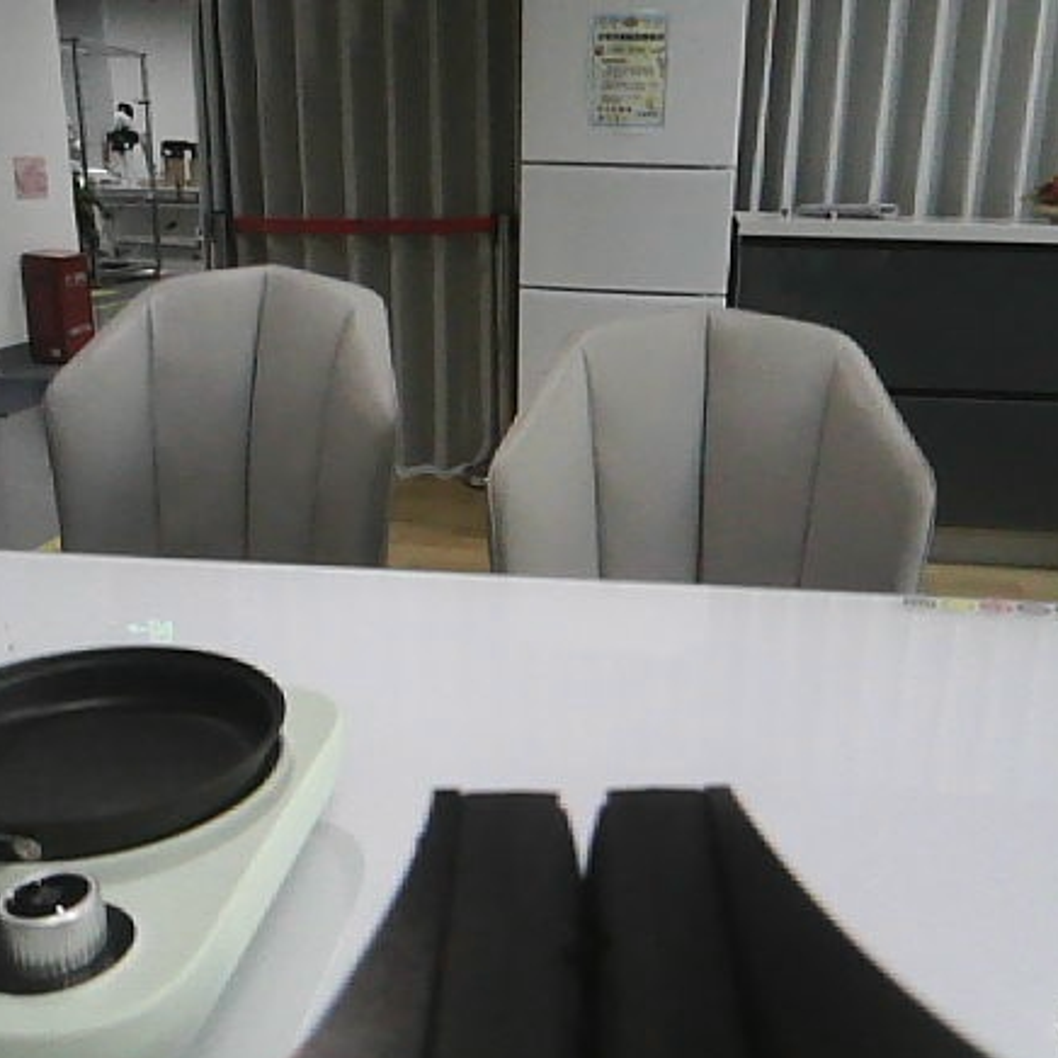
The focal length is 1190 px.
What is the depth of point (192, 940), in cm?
40.6
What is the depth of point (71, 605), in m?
0.85
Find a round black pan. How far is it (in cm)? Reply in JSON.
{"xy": [78, 753], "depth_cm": 53.5}
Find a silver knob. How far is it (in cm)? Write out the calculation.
Position in the image: (52, 911)
Endpoints: (39, 874), (69, 974)
Size in the image = sqrt((69 - 39)^2 + (974 - 874)^2) = 104 px
True size: about 3.5 cm
Distance = focal length * true size / size in the image = 1190 * 3.5 / 104 = 40.0 cm
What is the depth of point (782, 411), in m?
1.34
